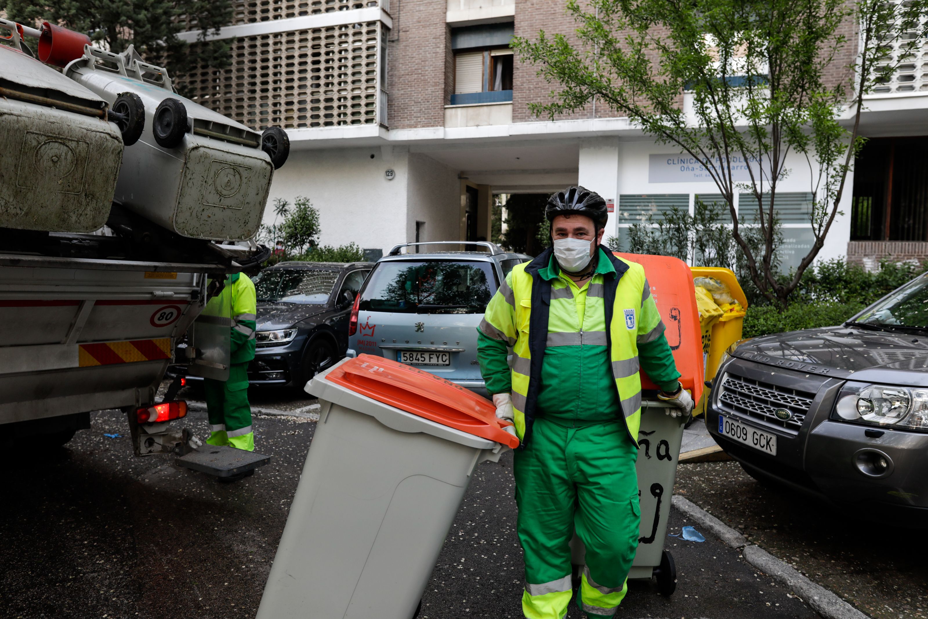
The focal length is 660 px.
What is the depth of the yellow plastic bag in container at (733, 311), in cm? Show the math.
Edge pixels: (719, 318), (745, 315)
Real size ≈ 24.2 cm
Apparent size = √((745 − 719)² + (318 − 315)²) = 26 px
Depth = focal length × real size ÷ apparent size = 660 × 24.2 ÷ 26 = 614.3 cm
